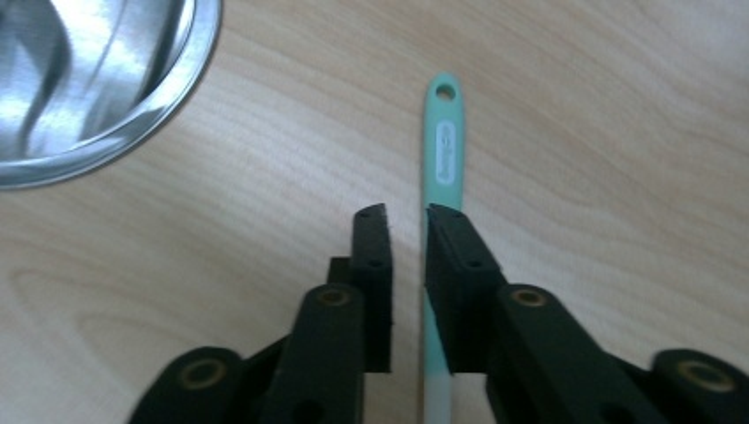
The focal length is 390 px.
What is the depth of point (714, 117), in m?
0.16
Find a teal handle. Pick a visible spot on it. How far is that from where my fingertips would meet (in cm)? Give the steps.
Where the fingertips would meet: at (404, 234), depth ~ 11.2 cm
Teal handle: at (444, 103), depth ~ 14.7 cm
Forward = object depth - fingertip depth = 14.7 - 11.2 = 3.5 cm
Right of the fingertips ~ 1.8 cm
Down from the fingertips ~ -4.8 cm
Total distance = sqrt(forward**2 + right**2 + down**2) = sqrt(3.5**2 + 1.8**2 + (-4.8)**2) = 6.2 cm
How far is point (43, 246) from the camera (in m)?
0.13
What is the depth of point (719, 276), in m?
0.14
